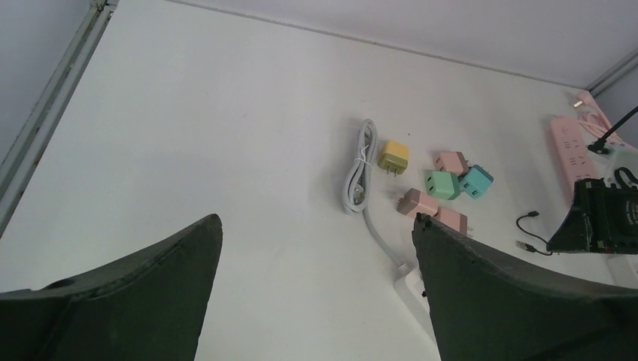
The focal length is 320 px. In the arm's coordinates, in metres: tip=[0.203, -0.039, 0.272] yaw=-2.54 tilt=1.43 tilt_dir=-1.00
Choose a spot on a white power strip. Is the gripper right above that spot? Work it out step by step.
White power strip: pixel (408, 285)
Where the gripper would land: (262, 315)
Error right in the picture ≈ 0.176 m
Error up in the picture ≈ 0.037 m
Picture right, in the arm's axes = (cos(yaw), sin(yaw)) = (cos(-2.54), sin(-2.54)) = (-0.824, -0.566)
Picture up, in the arm's axes = (-sin(yaw), cos(yaw)) = (0.566, -0.824)
Move = error right × picture right + error up × picture up = 0.176 × (-0.824, -0.566) + 0.037 × (0.566, -0.824) = (-0.124, -0.130) m
Goal = tip + move = (0.203, -0.039) + (-0.124, -0.130) = (0.079, -0.169) m
Distance to move = √((-0.124)² + (-0.130)²) = 0.180 m
Lined up (within 0.02 m)? 0.180 ≥ 0.02, so no
